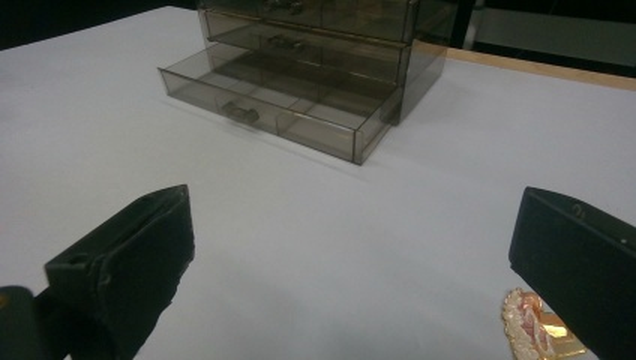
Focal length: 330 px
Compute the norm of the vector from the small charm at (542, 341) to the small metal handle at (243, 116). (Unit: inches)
9.8 inches
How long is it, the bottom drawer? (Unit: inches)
9.0 inches
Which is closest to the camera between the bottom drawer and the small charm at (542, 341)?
The small charm
